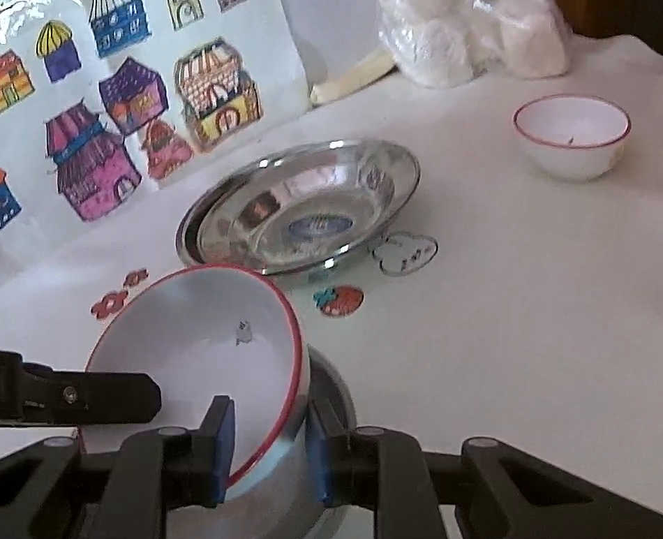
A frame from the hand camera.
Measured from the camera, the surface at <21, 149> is 0.40 meters away.
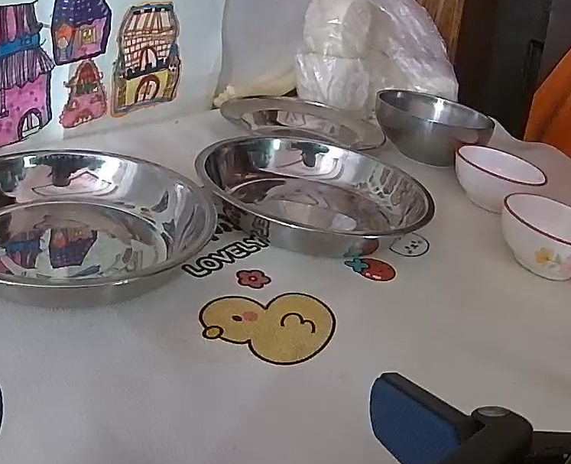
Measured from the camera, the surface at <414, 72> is 0.61 meters away.
